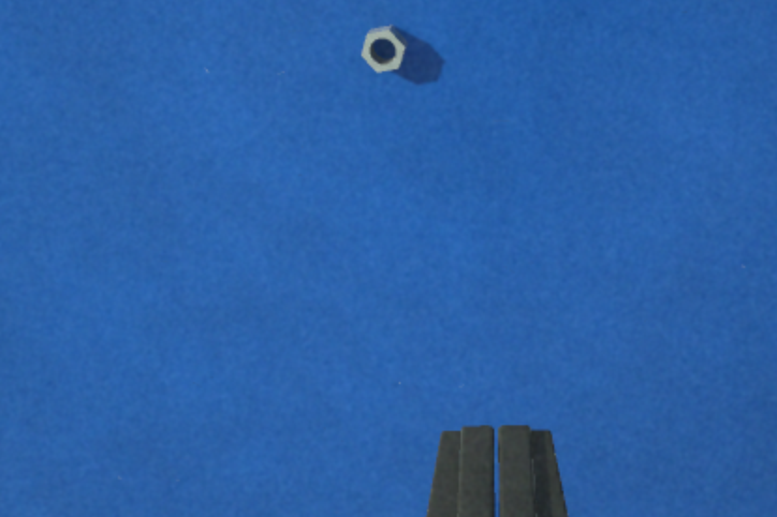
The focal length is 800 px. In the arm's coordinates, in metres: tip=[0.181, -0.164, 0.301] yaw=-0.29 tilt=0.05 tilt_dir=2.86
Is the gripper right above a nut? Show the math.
Nut: pixel (375, 57)
Going straight down, the gripper lands at: (520, 78)
Error right in the image: about -0.059 m
Error up in the image: about 0.010 m
Image right, in the arm's axes = (cos(yaw), sin(yaw)) = (cos(-0.29), sin(-0.29)) = (0.958, -0.286)
Image up, in the arm's axes = (-sin(yaw), cos(yaw)) = (0.286, 0.958)
Move = error right * image right + error up * image up = -0.059 * (0.958, -0.286) + 0.010 * (0.286, 0.958) = (-0.054, 0.026) m
Goal = tip + move = (0.181, -0.164) + (-0.054, 0.026) = (0.127, -0.138) m
Length of the move = sqrt((-0.054)^2 + 0.026^2) = 0.060 m
Lined up (within 0.02 m)? 0.060 >= 0.02, so no
